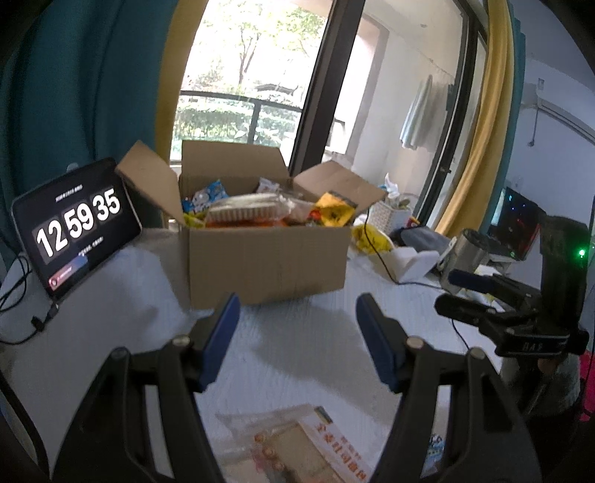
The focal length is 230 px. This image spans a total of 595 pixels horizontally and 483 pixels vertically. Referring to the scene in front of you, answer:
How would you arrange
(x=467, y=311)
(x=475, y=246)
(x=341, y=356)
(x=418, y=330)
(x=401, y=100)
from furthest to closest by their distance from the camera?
(x=401, y=100) → (x=475, y=246) → (x=418, y=330) → (x=341, y=356) → (x=467, y=311)

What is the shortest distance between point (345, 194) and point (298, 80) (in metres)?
2.059

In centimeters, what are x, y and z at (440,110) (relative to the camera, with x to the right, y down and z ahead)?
(118.4, -106.3, 135.7)

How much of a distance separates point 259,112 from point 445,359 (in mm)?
2126

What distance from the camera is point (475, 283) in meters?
0.190

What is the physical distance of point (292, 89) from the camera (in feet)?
6.148

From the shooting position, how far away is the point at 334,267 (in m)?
0.380

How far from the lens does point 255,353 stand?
0.901 feet

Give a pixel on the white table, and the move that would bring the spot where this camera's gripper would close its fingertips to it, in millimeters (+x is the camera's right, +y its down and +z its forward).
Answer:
(130,316), offset (-234, 72, 120)

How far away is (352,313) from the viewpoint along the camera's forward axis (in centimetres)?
38.4

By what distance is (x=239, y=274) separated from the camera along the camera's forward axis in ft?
0.955

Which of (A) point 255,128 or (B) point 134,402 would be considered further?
(A) point 255,128

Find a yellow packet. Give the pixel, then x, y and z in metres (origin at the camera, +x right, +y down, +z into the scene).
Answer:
(333, 212), at (0.069, -0.053, 0.411)

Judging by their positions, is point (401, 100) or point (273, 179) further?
point (401, 100)

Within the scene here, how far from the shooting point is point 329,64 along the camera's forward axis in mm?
466

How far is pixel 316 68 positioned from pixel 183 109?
1.434 metres

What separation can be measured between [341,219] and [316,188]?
0.130 meters

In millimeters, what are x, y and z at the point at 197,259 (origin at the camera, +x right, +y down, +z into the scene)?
(-118, 22, 258)

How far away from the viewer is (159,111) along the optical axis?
321mm
